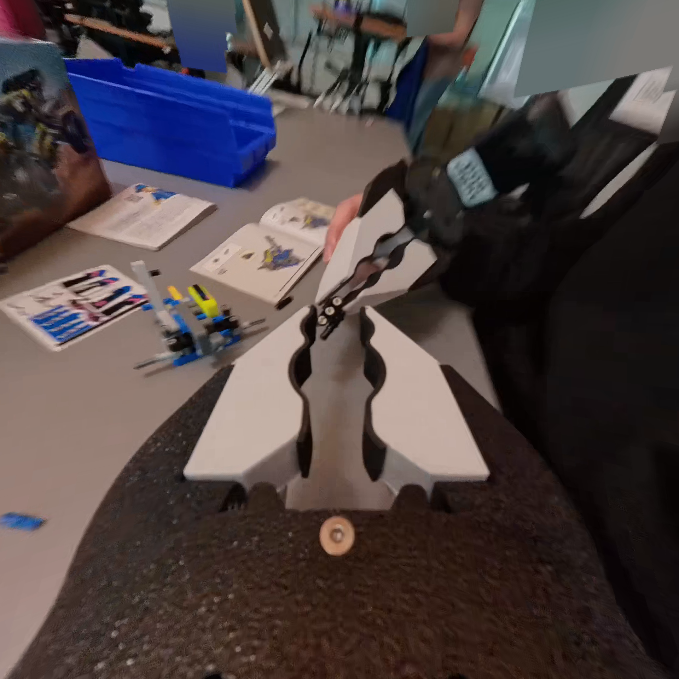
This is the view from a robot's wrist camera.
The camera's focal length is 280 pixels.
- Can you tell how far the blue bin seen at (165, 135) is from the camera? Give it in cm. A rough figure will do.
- 41 centimeters
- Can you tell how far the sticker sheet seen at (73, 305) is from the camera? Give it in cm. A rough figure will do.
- 24 centimeters
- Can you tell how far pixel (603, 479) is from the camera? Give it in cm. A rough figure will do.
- 18 centimeters
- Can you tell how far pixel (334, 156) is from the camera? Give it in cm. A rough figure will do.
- 71 centimeters
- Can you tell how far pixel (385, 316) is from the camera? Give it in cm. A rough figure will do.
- 31 centimeters
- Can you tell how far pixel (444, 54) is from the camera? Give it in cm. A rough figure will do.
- 227 centimeters
